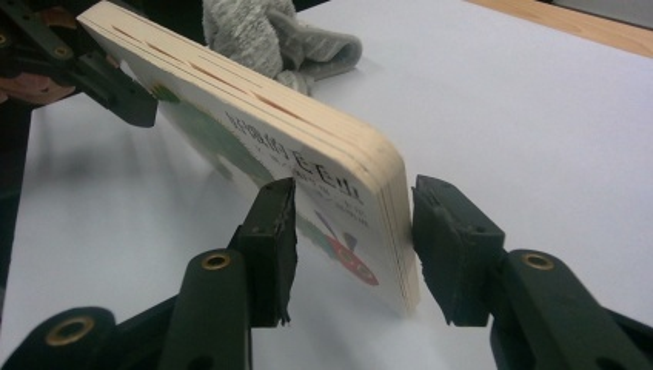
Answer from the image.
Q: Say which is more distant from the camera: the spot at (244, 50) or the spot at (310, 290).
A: The spot at (244, 50).
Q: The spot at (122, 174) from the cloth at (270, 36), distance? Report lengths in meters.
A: 0.168 metres.
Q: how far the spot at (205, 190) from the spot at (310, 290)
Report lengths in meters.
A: 0.118 metres.
